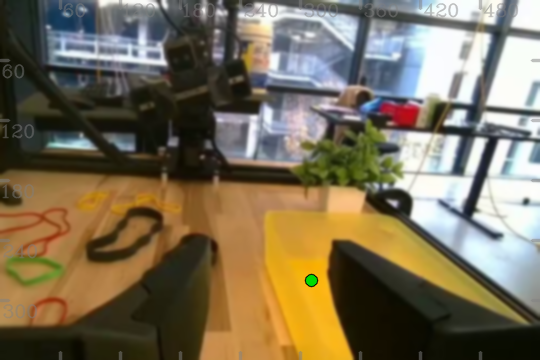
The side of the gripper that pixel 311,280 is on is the right.
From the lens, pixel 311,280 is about 0.437 meters away.
